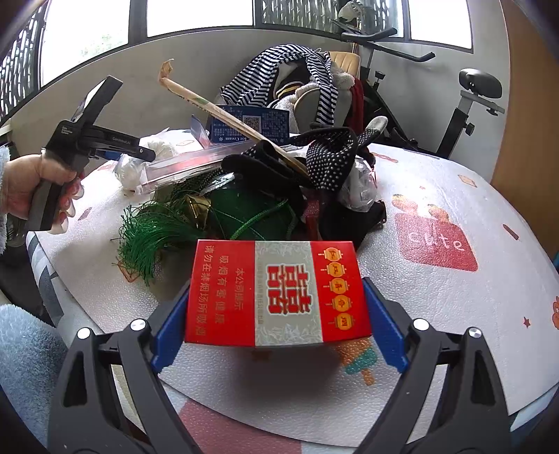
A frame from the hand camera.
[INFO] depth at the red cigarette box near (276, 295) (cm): 9.5
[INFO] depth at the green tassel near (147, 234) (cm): 13.3
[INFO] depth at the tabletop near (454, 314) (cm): 10.8
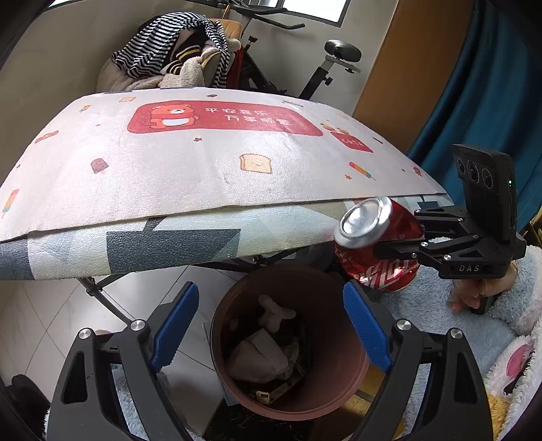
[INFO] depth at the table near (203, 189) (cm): 19.5
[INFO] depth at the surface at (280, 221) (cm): 19.8
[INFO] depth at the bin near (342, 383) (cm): 25.4
